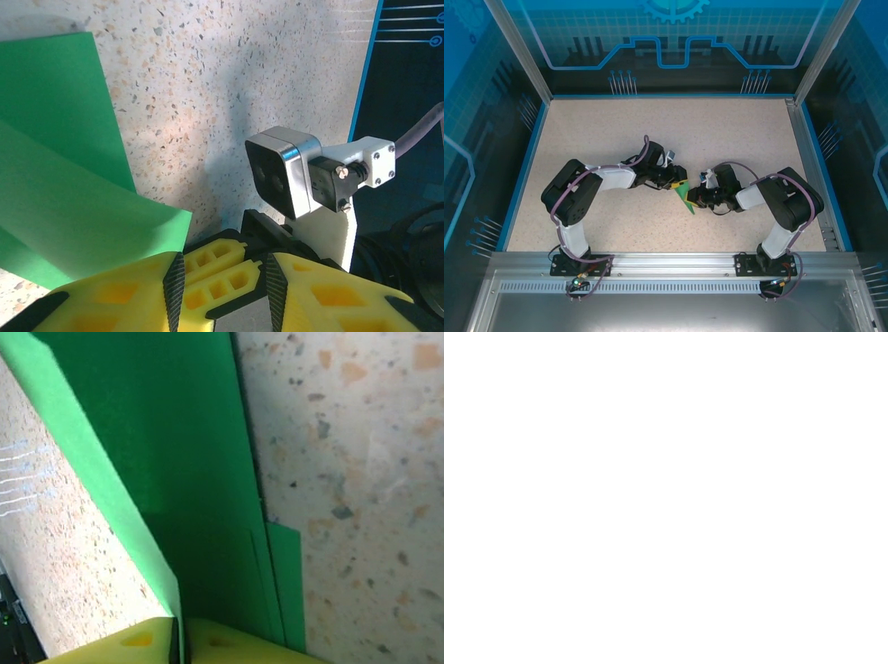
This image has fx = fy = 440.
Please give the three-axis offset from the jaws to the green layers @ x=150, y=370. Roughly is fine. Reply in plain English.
I'd say 1 cm left, 6 cm up and 1 cm forward.
